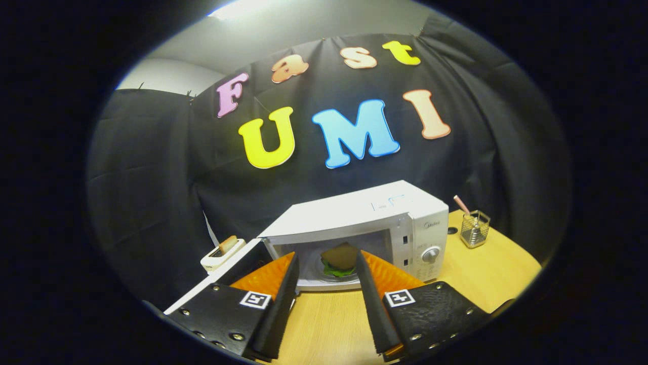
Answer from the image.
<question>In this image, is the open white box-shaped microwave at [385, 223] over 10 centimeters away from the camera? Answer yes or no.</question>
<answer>Yes</answer>
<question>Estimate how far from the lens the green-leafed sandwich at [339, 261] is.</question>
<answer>Roughly 38.9 centimeters</answer>
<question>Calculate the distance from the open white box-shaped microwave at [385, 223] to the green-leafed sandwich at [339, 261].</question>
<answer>Roughly 18.8 centimeters</answer>
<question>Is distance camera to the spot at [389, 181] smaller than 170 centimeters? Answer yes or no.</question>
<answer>Yes</answer>
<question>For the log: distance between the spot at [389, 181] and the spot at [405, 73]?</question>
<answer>Roughly 67.9 centimeters</answer>
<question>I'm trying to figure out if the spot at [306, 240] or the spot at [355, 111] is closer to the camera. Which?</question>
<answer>The spot at [306, 240]</answer>
